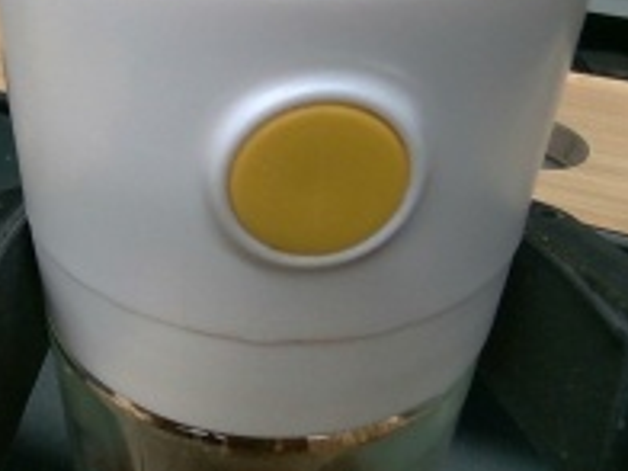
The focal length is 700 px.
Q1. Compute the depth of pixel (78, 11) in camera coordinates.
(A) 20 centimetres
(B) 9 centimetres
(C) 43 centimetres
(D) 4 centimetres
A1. D

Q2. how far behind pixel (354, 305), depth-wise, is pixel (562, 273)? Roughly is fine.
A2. 2 centimetres

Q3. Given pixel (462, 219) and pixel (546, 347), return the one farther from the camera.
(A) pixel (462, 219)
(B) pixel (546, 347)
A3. B

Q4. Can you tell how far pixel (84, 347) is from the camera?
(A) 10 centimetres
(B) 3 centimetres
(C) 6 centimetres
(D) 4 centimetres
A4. C

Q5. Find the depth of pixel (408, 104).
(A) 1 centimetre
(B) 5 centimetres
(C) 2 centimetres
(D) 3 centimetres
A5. B

